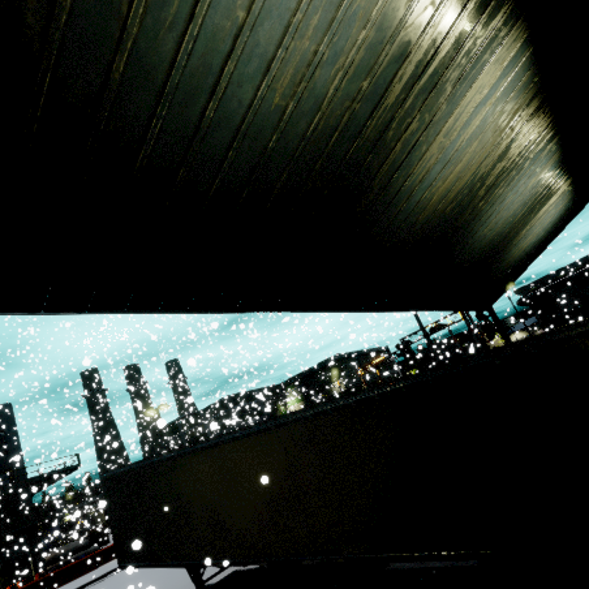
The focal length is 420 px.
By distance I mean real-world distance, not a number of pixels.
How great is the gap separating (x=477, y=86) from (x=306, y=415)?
619 cm

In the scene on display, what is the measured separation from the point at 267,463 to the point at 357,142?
20.6 feet

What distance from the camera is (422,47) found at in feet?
18.2

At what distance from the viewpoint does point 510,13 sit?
6.32 metres

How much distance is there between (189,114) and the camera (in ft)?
13.0

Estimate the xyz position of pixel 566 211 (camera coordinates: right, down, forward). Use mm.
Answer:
(10423, -3099, 17234)

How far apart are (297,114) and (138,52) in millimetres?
1949

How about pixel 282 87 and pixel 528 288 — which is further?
pixel 528 288

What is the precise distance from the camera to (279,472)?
8.26 meters

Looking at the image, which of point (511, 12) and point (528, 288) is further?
point (528, 288)

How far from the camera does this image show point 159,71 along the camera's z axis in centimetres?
353

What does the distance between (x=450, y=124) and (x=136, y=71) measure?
5.41m

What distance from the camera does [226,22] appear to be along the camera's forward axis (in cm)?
367

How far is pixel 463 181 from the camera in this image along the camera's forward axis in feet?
29.5

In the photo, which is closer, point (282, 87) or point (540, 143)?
point (282, 87)

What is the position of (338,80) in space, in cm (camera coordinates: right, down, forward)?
(46, -238, 493)

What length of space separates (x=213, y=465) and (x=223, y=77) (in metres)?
8.19

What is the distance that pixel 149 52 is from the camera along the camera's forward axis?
3.39 m

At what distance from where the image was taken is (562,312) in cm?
5981

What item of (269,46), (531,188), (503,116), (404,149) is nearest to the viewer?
(269,46)

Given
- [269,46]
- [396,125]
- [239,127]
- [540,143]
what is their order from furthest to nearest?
[540,143] > [396,125] > [239,127] > [269,46]

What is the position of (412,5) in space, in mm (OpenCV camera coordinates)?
(1273, -3160, 4989)

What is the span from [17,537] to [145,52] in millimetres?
39718
